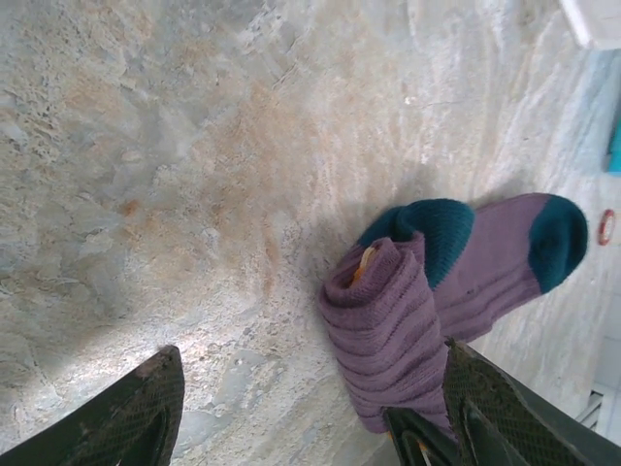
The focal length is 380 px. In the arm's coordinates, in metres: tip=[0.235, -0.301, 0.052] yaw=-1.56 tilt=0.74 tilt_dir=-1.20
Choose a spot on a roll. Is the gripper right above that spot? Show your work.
Roll: at (383, 330)
Spot straight below the gripper: (226, 308)
Error right in the image ~ 0.047 m
Error up in the image ~ -0.014 m
Image right, in the arm's axes = (cos(yaw), sin(yaw)) = (cos(-1.56), sin(-1.56)) = (0.011, -1.000)
Image up, in the arm's axes = (-sin(yaw), cos(yaw)) = (1.000, 0.011)
Move = error right * image right + error up * image up = 0.047 * (0.011, -1.000) + (-0.014) * (1.000, 0.011) = (-0.013, -0.047) m
Target = tip + move = (0.235, -0.301) + (-0.013, -0.047) = (0.222, -0.348) m
Length of the move = sqrt((-0.013)**2 + (-0.047)**2) = 0.049 m
Lined up (within 0.02 m)? 0.049 >= 0.02, so no
